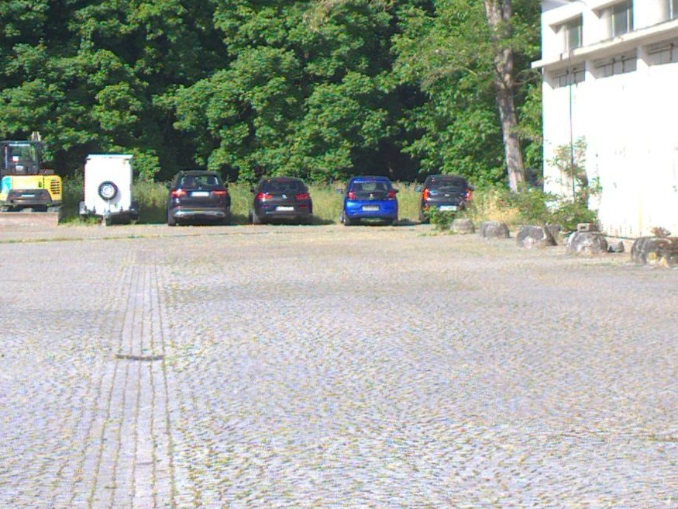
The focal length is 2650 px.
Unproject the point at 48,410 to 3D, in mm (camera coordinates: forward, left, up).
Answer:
(18520, 2030, -1082)

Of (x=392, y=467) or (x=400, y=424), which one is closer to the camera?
(x=392, y=467)

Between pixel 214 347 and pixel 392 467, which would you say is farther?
pixel 214 347

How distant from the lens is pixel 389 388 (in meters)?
19.6

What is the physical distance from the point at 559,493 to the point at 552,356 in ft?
30.6

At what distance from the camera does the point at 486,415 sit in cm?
1694

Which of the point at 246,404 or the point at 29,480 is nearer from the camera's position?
the point at 29,480

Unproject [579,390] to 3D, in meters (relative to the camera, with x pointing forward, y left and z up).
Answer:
(18.51, -1.66, -0.93)

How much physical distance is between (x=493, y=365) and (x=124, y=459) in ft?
21.9

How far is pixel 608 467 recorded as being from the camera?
13.6 metres

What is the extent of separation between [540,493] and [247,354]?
1194cm

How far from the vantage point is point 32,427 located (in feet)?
56.4

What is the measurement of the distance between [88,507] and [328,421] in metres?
4.41

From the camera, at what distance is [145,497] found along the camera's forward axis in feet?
43.7

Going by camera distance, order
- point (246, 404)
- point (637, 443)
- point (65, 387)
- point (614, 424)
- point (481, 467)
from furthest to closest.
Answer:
point (65, 387), point (246, 404), point (614, 424), point (637, 443), point (481, 467)

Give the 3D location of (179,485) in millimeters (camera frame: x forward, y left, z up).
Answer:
(13772, 827, -1186)

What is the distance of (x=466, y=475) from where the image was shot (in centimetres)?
1353

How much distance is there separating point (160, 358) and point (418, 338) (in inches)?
98.8

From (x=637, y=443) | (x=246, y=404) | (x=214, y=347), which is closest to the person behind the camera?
(x=637, y=443)

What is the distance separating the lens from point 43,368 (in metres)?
23.0

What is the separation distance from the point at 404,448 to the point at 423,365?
6.72 metres

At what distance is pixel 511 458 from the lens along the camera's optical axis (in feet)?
47.0

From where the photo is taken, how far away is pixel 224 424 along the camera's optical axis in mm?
17195
